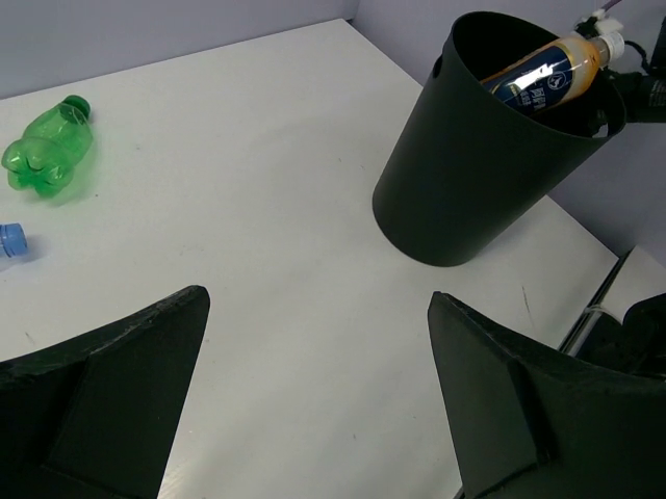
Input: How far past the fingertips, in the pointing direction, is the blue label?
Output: roughly 12.5 in
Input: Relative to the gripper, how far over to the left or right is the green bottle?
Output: left by 11.6 in
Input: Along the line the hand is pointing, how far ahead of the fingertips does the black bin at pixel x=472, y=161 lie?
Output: roughly 9.9 in
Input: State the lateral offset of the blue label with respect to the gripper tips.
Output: right by 8.4 in
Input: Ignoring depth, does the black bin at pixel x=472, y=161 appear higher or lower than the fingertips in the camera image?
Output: higher
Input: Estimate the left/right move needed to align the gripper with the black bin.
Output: right by 5.7 in
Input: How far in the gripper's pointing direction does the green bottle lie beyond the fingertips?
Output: roughly 9.8 in
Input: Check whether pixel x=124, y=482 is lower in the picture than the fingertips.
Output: yes
